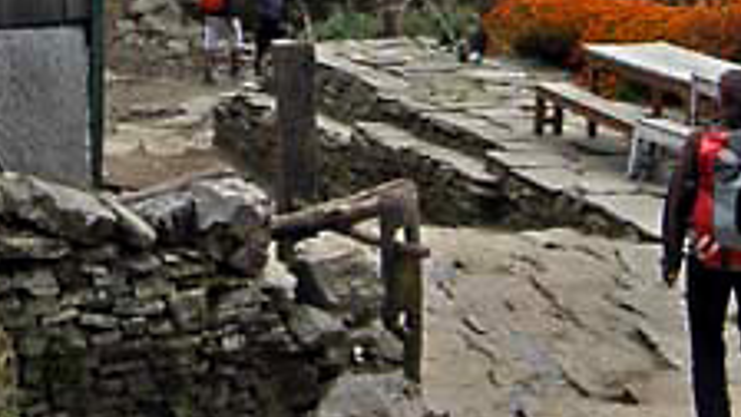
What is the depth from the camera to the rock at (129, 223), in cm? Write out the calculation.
Edge pixels: (111, 197), (151, 248)
Actual size across the line of sight ≈ 26.5 cm
Size in pixels = sqrt((151 - 111)^2 + (248 - 197)^2) = 65 px
Focal length ≈ 2170 px
Distance from the camera = focal length * actual size / size in pixels = 2170 * 26.5 / 65 = 884.7 cm
